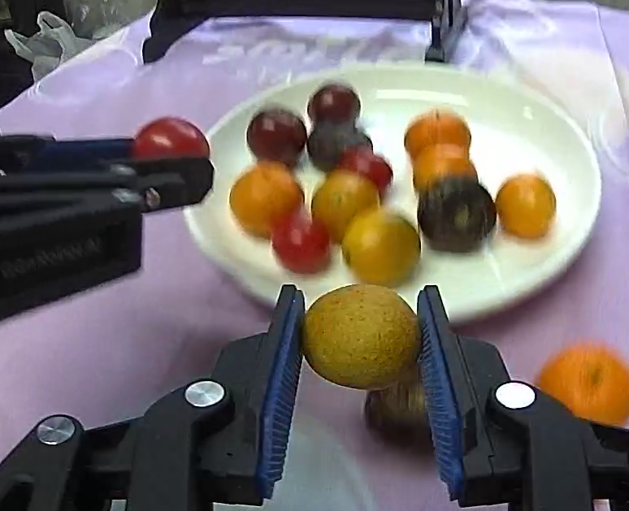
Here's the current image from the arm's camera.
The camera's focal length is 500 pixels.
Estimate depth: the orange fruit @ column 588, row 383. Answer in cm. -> ~17.3 cm
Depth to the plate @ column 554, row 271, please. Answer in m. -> ~0.214 m
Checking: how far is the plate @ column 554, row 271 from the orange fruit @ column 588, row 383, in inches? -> ~2.4 in
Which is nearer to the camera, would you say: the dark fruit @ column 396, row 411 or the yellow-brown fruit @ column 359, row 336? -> The yellow-brown fruit
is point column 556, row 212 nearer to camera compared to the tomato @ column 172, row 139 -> No
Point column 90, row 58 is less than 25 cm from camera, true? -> No
